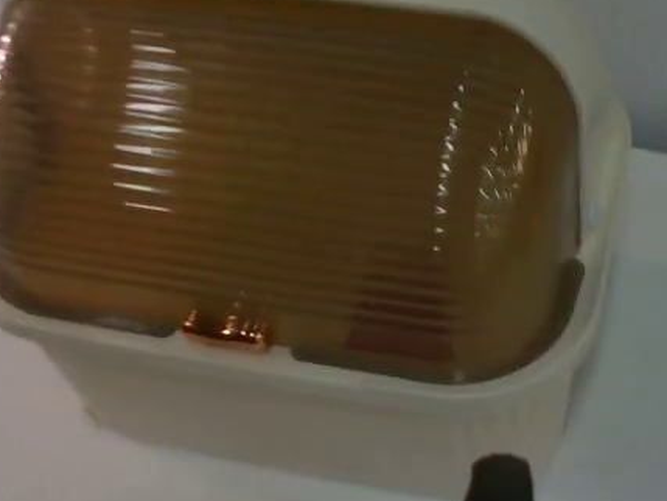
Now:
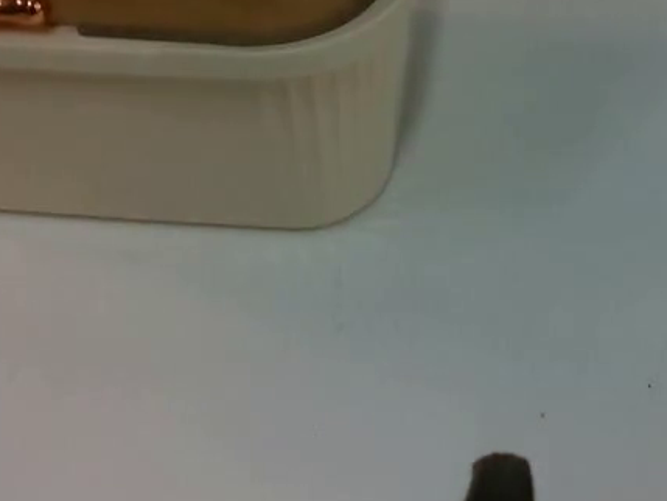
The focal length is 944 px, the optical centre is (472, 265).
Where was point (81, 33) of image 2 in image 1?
[295, 358]
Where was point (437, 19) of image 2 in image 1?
[614, 256]
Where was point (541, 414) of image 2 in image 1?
out of view
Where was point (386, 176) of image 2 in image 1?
[553, 442]
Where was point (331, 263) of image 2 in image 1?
out of view
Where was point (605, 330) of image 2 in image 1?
out of view
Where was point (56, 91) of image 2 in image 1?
[266, 386]
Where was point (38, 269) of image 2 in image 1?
out of view
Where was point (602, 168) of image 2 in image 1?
out of view
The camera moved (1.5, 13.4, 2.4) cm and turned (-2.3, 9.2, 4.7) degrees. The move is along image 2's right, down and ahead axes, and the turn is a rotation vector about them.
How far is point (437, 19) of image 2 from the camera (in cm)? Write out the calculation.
Match in image 1: (614, 256)
Lens distortion: small
With the camera's turn undone = (614, 256) rotated by (2.3, -9.2, -4.7) degrees = (459, 213)
Shift in y = 213 - 19 = 194 px
Pixels from centre = 213 - 265 = -52 px
Depth = (focal length * move down - pixels from centre * move ahead) / shift = (944 * 13.4 - (-52) * 2.4) / 194 = (12649.6 - (-124.8)) / 194 = 12774.4 / 194 = 65.8 cm
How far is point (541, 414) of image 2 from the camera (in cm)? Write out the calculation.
Match in image 1: out of view, so can't triangulate
Depth by eye ~ 46.0 cm
